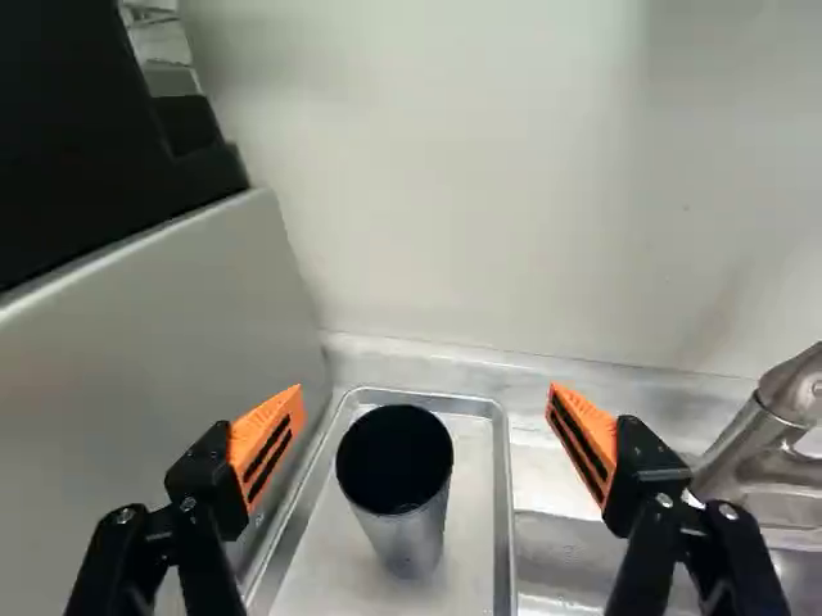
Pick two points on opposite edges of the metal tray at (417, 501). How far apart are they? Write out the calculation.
True span ≈ 24.1 cm
Opposite edges: (294, 501), (510, 501)
Span in pixels = 510 - 294 = 216 px
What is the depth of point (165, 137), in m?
0.20
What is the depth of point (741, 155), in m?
0.25
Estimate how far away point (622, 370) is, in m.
0.40
